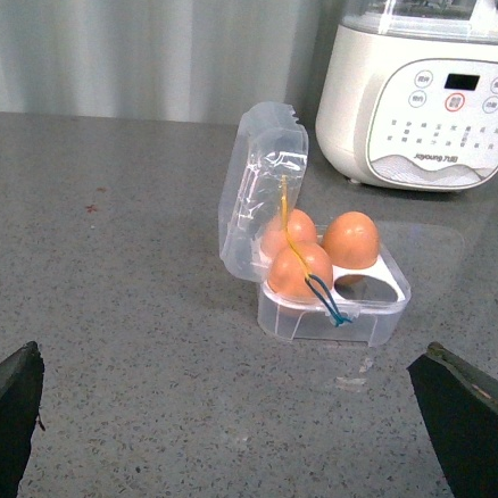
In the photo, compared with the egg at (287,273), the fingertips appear lower.
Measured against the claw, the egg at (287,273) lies right.
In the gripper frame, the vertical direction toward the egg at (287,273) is down.
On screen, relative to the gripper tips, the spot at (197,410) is lower.
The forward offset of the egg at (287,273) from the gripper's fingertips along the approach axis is 171 mm.
